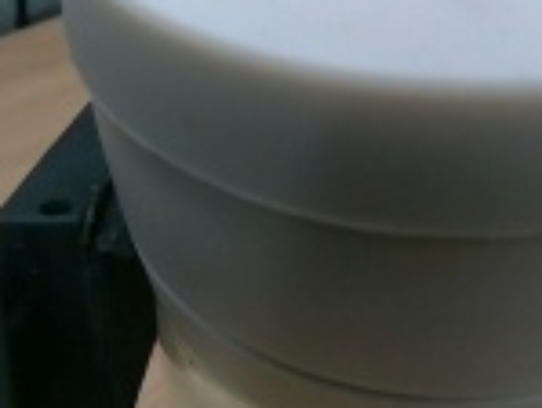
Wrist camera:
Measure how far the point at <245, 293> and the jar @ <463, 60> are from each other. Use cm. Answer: I'd say 2.8cm.
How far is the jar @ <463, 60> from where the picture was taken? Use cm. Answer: Looks like 5.0cm.
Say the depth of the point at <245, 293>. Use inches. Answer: Depth: 2.6in.
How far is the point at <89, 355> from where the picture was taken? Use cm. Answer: The camera is 8.5cm from the point at <89, 355>.
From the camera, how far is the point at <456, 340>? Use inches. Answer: Maybe 2.5in.
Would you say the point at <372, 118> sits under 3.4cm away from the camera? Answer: no
